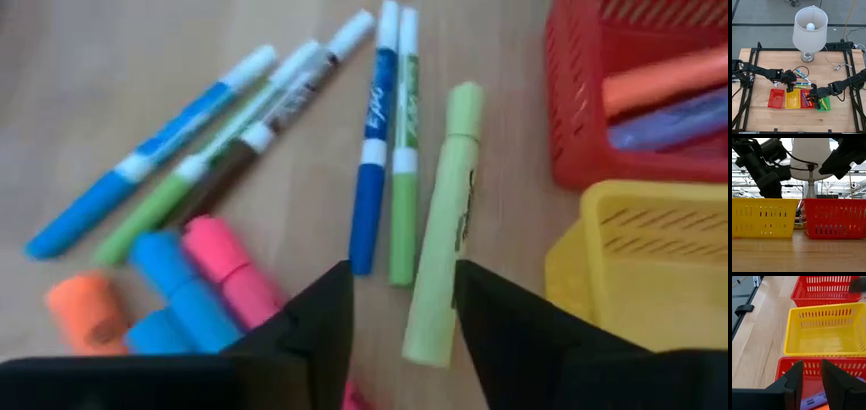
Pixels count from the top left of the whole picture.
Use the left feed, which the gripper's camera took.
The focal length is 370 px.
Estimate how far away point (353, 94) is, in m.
0.181
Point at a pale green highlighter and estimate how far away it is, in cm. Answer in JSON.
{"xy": [443, 238], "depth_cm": 14.9}
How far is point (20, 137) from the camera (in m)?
0.175
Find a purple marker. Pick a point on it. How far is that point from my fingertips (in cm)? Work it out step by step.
Where the fingertips would meet: pixel (401, 273), depth ≈ 11.0 cm
Purple marker: pixel (671, 119), depth ≈ 16.0 cm
Forward = object depth − fingertip depth = 16.0 − 11.0 = 5.0 cm
Right of the fingertips ≈ 12.3 cm
Down from the fingertips ≈ -5.8 cm
Straight-line distance = √(forward² + right² + down²) = √(5.0² + 12.3² + (-5.8)²) = 14.5 cm
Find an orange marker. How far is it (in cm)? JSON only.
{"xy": [667, 77], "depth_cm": 16.2}
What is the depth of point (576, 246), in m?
0.115
